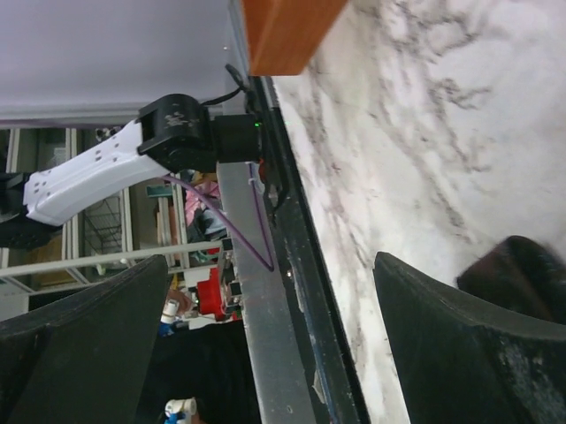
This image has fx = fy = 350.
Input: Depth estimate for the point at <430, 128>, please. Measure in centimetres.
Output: It's about 17.5 centimetres away.
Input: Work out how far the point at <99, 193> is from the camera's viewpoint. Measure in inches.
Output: Roughly 17.4 inches.
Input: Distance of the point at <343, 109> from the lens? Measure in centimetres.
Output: It's about 26.0 centimetres away.
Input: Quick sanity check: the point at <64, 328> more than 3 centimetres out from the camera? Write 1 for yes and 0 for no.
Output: 1
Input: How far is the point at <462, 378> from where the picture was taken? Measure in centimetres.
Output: I'd estimate 7.4 centimetres.
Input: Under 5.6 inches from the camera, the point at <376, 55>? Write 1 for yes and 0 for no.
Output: 0
